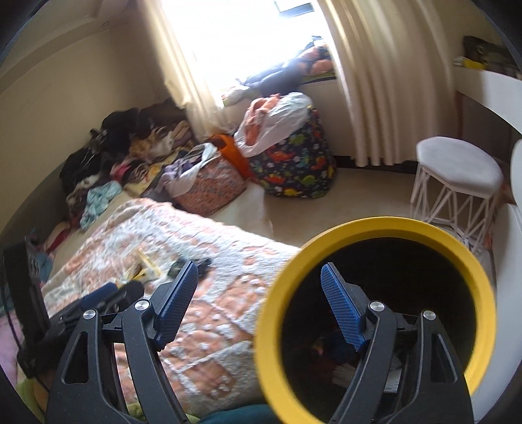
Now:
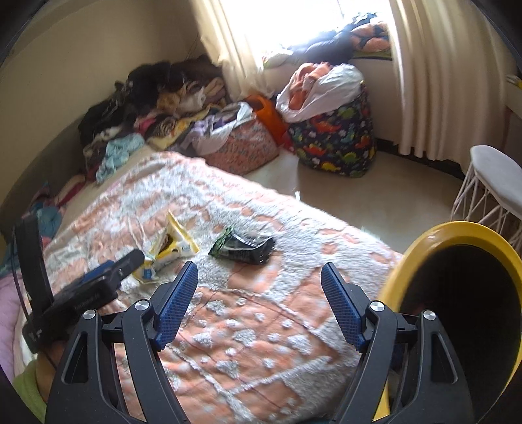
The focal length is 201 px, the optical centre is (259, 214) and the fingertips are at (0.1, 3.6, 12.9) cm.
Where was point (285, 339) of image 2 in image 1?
[215, 327]
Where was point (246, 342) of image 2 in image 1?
[189, 332]
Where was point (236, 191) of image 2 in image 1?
[189, 227]
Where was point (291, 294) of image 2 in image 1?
[220, 296]
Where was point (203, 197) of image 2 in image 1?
[164, 234]
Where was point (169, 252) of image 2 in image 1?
[139, 277]
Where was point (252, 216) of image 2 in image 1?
[198, 244]
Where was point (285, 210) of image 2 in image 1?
[221, 237]
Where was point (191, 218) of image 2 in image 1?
[156, 251]
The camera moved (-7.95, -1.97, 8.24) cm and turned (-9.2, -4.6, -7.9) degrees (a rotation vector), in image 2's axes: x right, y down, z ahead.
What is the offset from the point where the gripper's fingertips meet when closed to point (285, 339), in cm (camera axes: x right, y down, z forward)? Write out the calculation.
In image 1: (215, 327)
Lens distortion: too large to triangulate
Estimated depth ≈ 16.3 cm
Right of the camera ≈ 2.5 cm
Down from the camera ≈ 11.9 cm
Offset = (right, down, depth) − fingertips = (2.5, 11.9, 16.3) − (0.1, 3.6, 12.9) = (2.4, 8.3, 3.4) cm
Would the fingertips close on that exact spot? no
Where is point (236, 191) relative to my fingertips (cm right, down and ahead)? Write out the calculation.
In image 1: (189, 227)
Lens distortion: too large to triangulate
Estimated depth ≈ 35.5 cm
Right of the camera ≈ -4.2 cm
Down from the camera ≈ -4.0 cm
Offset = (right, down, depth) − fingertips = (-4.2, -4.0, 35.5) − (0.1, 3.6, 12.9) = (-4.3, -7.6, 22.6) cm
Would the fingertips close on that exact spot? no
